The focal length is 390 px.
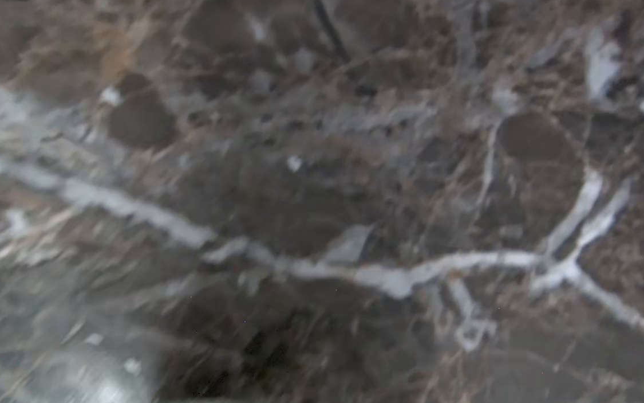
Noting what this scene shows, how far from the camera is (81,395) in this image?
91 millimetres

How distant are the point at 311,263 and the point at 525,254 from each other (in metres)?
0.058

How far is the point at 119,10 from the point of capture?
0.089 m

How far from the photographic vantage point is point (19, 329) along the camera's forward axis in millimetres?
87

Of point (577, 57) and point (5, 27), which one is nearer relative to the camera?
point (5, 27)

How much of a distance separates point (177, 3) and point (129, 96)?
2.3cm

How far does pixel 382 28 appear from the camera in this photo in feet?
0.332

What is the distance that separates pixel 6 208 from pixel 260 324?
0.069 metres

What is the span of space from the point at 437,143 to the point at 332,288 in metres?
0.043

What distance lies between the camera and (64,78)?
3.42 inches

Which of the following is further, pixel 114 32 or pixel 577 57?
pixel 577 57

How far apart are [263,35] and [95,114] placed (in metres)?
0.044

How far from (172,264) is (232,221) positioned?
19 mm

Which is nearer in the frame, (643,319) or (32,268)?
(32,268)

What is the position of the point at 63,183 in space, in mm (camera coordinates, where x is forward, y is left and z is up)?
(88, 64, 4)

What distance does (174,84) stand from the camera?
0.302 ft

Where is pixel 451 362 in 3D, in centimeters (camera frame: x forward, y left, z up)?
(11.1, -3.6, -4.3)

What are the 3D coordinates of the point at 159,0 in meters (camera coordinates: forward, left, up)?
(0.091, 0.038, 0.042)

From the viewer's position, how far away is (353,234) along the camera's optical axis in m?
0.103

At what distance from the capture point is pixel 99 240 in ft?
0.296

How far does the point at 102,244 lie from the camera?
0.296ft
